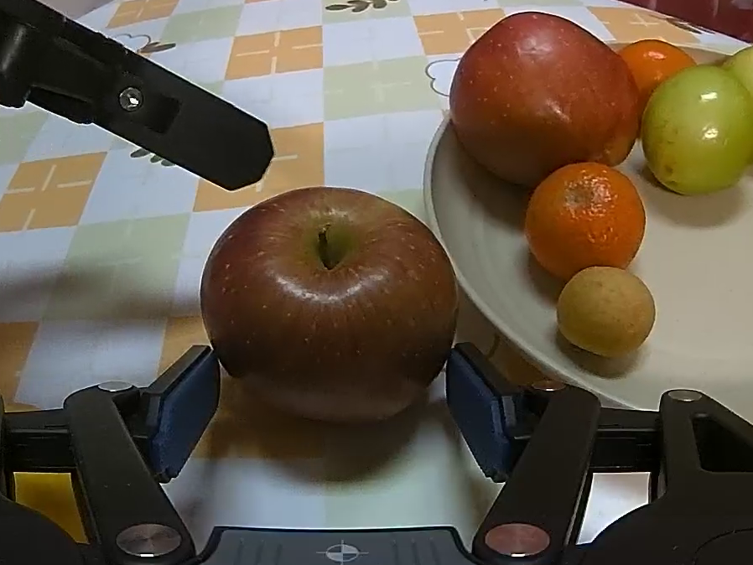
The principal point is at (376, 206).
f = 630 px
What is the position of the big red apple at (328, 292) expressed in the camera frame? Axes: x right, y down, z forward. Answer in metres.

[-0.001, 0.017, 0.127]

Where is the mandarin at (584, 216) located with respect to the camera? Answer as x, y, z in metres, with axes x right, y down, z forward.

[0.073, 0.002, 0.173]

